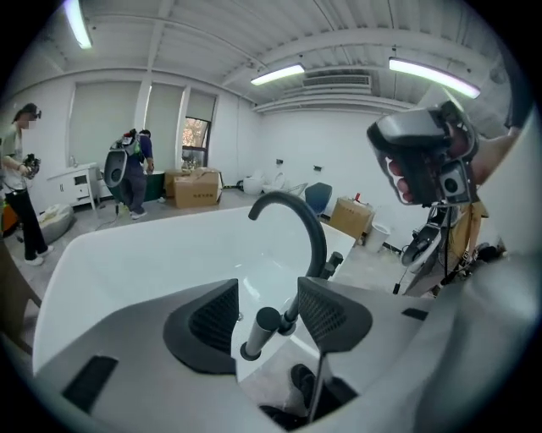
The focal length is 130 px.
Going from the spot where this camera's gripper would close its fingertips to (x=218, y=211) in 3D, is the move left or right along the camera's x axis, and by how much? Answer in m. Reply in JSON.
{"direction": "left", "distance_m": 0.318}

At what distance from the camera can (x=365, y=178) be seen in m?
2.091

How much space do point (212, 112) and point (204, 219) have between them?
333.1cm

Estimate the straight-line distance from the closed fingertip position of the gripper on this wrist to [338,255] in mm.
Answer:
397

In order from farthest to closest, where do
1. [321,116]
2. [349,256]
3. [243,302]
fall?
1. [321,116]
2. [349,256]
3. [243,302]

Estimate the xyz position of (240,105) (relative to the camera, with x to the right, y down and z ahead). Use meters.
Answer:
(-0.722, -3.053, 2.767)

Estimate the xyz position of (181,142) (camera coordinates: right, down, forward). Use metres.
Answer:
(-1.928, -1.685, 2.303)

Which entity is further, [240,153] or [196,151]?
[240,153]

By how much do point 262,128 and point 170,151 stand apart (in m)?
2.633

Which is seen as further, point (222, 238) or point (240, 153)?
point (240, 153)

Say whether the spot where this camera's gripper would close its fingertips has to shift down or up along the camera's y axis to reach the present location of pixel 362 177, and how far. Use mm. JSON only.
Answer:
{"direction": "up", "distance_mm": 851}

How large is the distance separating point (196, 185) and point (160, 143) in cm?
157.8

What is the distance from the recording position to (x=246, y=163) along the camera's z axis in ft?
12.168

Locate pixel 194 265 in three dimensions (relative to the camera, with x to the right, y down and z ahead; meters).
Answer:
(-0.453, 0.304, 0.700)

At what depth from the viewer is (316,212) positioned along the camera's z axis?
1.708 m

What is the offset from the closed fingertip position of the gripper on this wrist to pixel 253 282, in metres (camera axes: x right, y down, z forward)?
(-0.112, 0.434, 0.781)

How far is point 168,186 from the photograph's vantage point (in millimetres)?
2016

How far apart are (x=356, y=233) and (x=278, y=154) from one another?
2.761 meters

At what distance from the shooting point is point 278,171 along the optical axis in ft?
11.163

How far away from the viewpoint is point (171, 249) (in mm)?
582

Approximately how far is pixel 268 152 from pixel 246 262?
3.343 metres

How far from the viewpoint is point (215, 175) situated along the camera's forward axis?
2.054m

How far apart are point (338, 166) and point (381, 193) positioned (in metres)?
1.028

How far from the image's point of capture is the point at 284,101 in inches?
90.46

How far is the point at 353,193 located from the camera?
2301mm

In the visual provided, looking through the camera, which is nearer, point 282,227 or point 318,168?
point 282,227

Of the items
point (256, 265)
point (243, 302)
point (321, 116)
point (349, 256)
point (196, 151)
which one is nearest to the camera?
point (243, 302)
